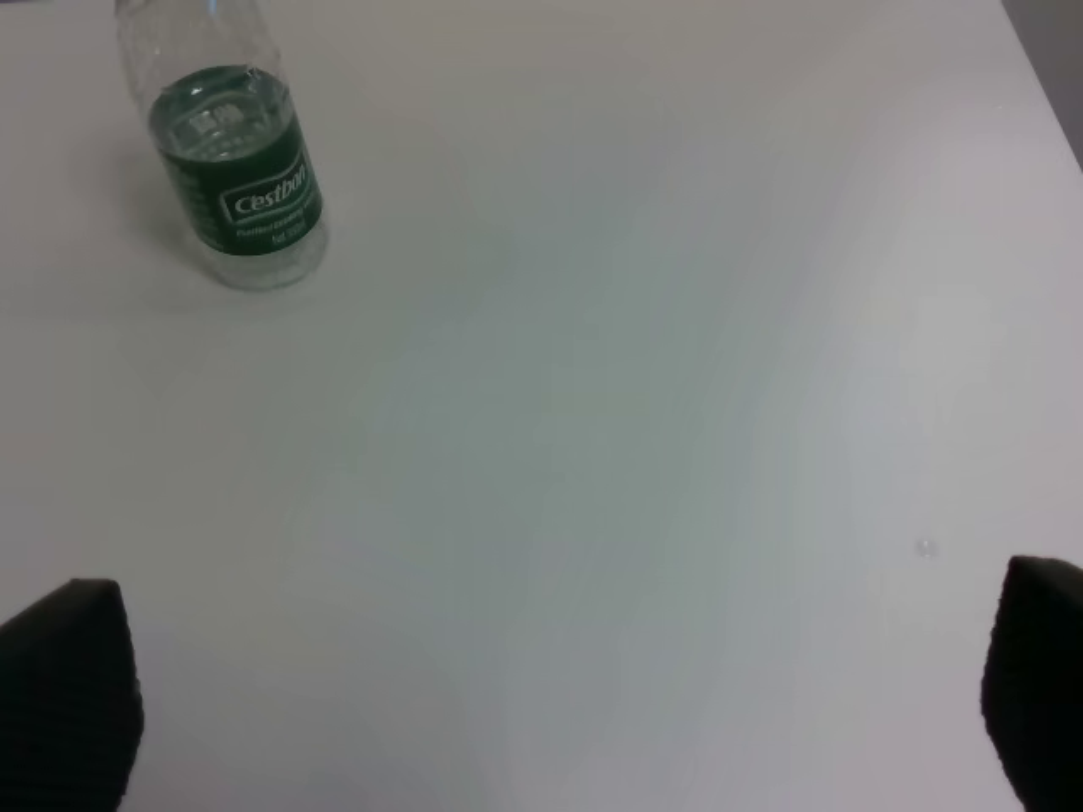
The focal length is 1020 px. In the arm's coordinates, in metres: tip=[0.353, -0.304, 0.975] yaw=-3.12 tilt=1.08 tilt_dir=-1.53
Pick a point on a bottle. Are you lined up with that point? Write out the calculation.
Bottle: at (230, 166)
Where the gripper would land if lowered vertically: below the image
Error right in the image ~ -0.131 m
Error up in the image ~ 0.281 m
Image right, in the arm's axes = (cos(yaw), sin(yaw)) = (cos(-3.12), sin(-3.12)) = (-1.000, -0.022)
Image up, in the arm's axes = (-sin(yaw), cos(yaw)) = (0.022, -1.000)
Move = error right * image right + error up * image up = -0.131 * (-1.000, -0.022) + 0.281 * (0.022, -1.000) = (0.137, -0.278) m
Target = tip + move = (0.353, -0.304) + (0.137, -0.278) = (0.490, -0.582) m
Distance to move = sqrt(0.137**2 + (-0.278)**2) = 0.310 m
Lined up (within 0.02 m)? 0.310 >= 0.02, so no
